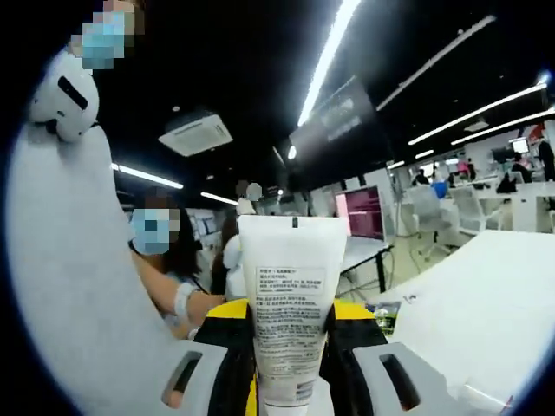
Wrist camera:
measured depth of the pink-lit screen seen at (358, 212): 77.0 centimetres.
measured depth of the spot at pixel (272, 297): 8.6 centimetres.
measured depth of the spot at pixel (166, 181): 359.7 centimetres.
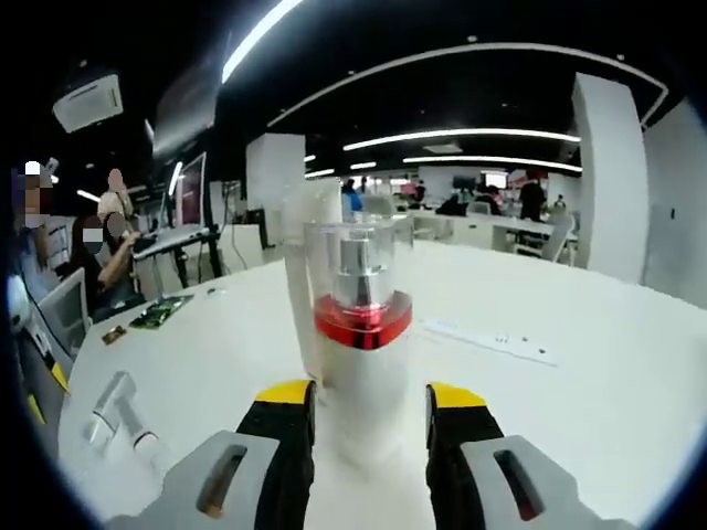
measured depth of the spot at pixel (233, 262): 180.9 centimetres.
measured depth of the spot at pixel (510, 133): 320.0 centimetres.
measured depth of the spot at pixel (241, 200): 434.4 centimetres.
